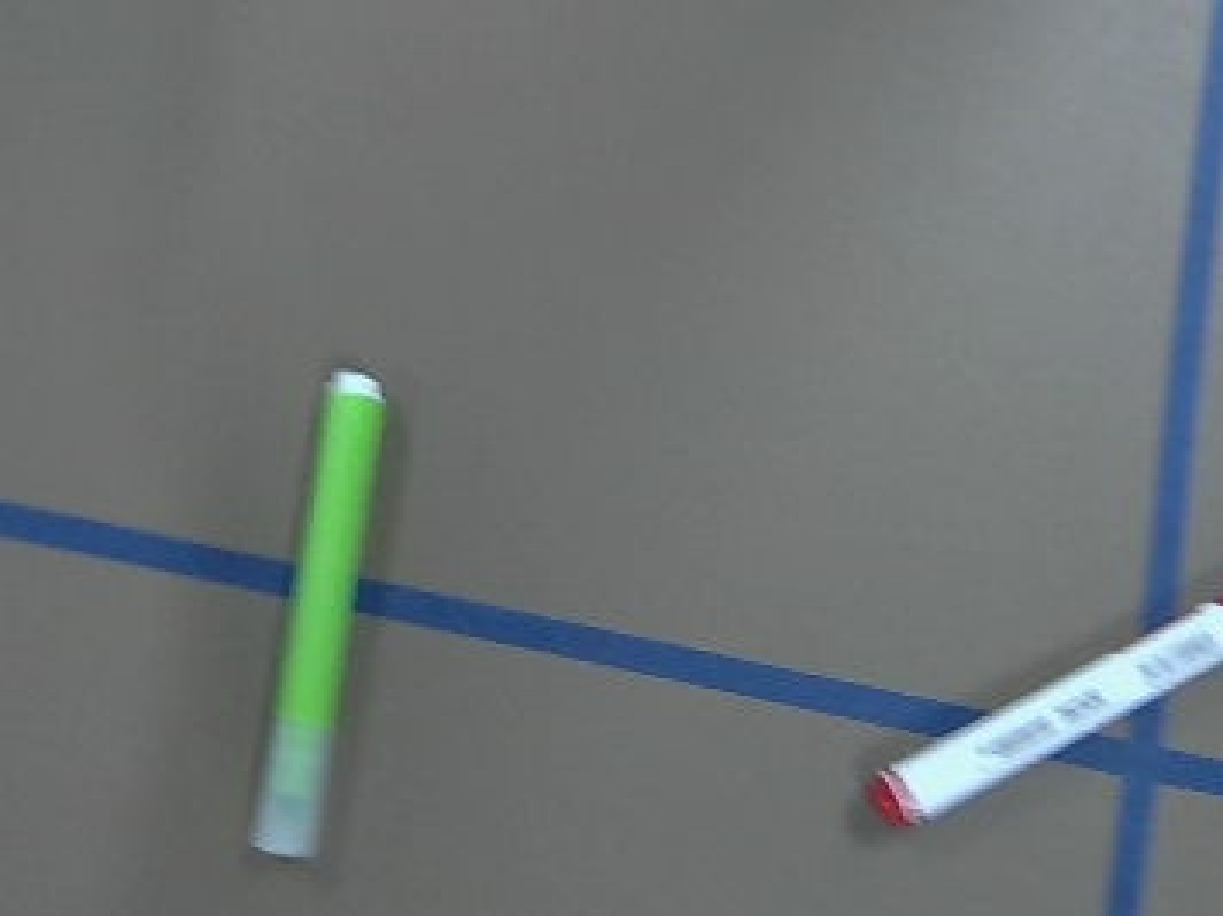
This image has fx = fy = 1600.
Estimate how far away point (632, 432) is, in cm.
46.1
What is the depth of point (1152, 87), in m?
0.483
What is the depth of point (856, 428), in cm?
46.3
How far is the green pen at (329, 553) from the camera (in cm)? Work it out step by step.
Physical span ~ 13.4 cm
Edge pixels: (282, 857), (357, 374)
Span in the image = sqrt((357 - 282)**2 + (857 - 374)**2) = 489 px
Distance = focal length * physical span / span in the image = 1600 * 13.4 / 489 = 43.8 cm
